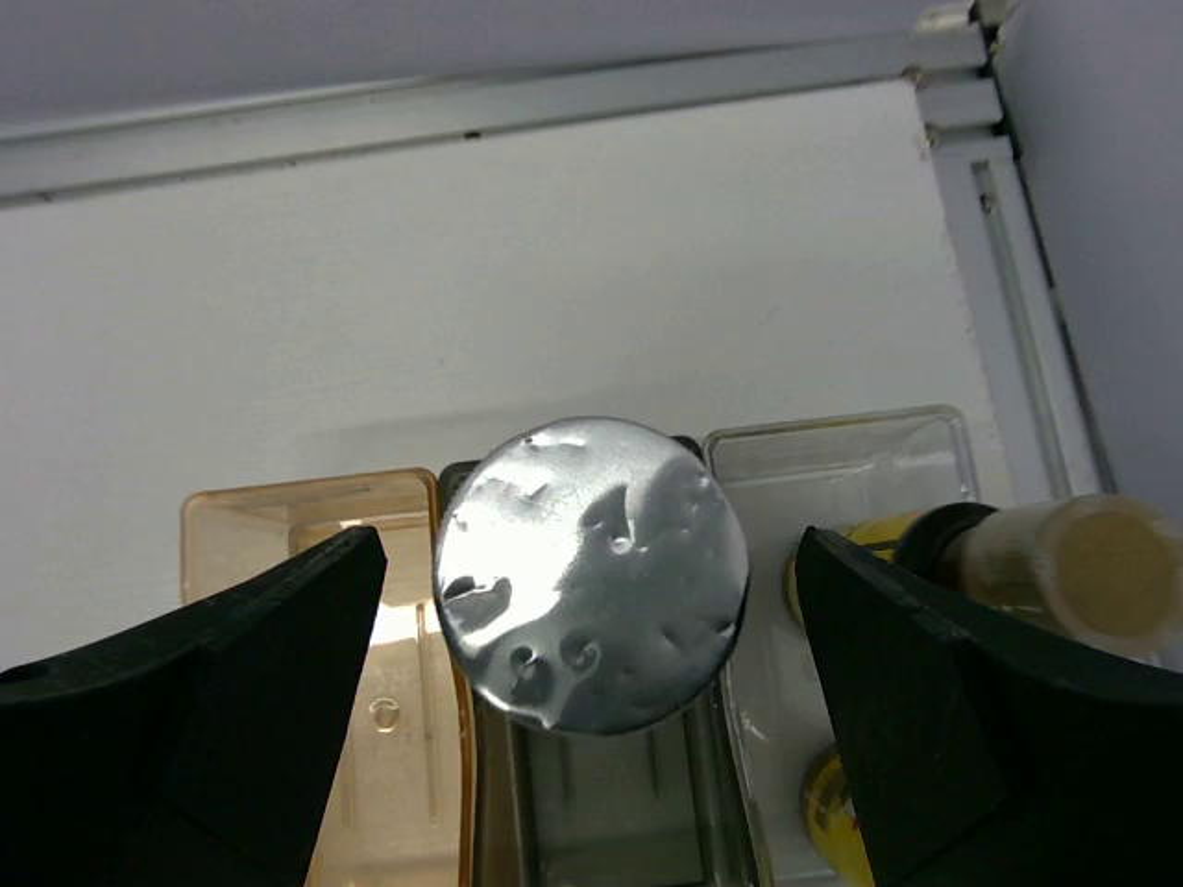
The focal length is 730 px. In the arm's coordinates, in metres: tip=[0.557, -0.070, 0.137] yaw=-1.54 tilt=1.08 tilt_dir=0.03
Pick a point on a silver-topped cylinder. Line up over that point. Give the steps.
Silver-topped cylinder: at (592, 592)
Where the gripper would land: (585, 542)
Error right in the picture: about 0.002 m
Error up in the picture: about -0.010 m
Picture right, in the arm's axes = (cos(yaw), sin(yaw)) = (cos(-1.54), sin(-1.54)) = (0.031, -1.000)
Picture up, in the arm's axes = (-sin(yaw), cos(yaw)) = (1.000, 0.031)
Move = error right * picture right + error up * picture up = 0.002 * (0.031, -1.000) + (-0.010) * (1.000, 0.031) = (-0.010, -0.002) m
New position = tip + move = (0.557, -0.070) + (-0.010, -0.002) = (0.547, -0.072) m
Distance to move = sqrt((-0.010)^2 + (-0.002)^2) = 0.010 m
Lined up before moving (within 0.02 m)? 0.010 < 0.02, so yes
